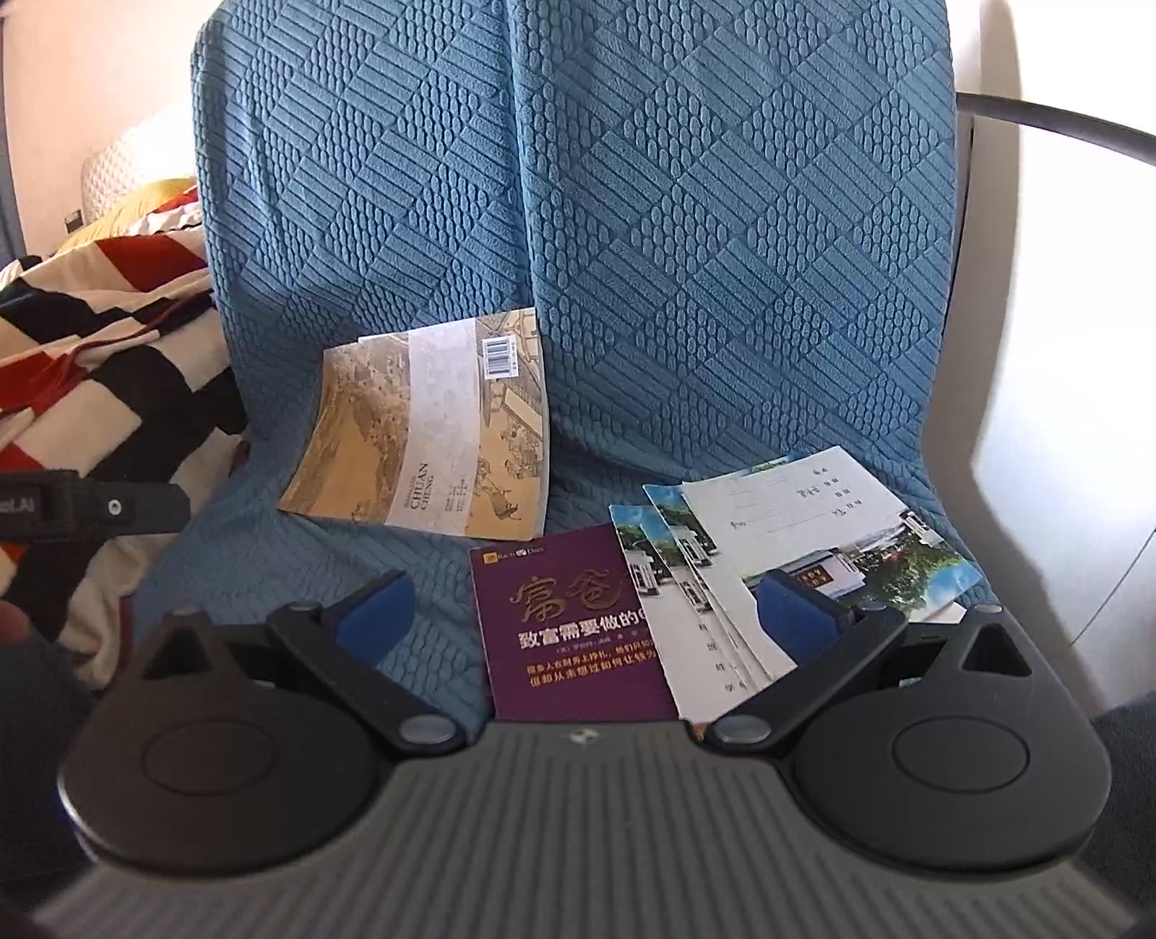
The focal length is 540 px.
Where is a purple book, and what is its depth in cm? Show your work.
Pixel: (568, 643)
Edge pixels: (485, 651), (645, 620)
Size in pixels = sqrt((645 - 485)**2 + (651 - 620)**2) = 163 px
True size ~ 10.0 cm
Depth = focal length * true size / size in pixels = 540 * 10.0 / 163 = 33.1 cm
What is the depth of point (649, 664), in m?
0.290
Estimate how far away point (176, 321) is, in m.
0.465
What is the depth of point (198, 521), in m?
0.423
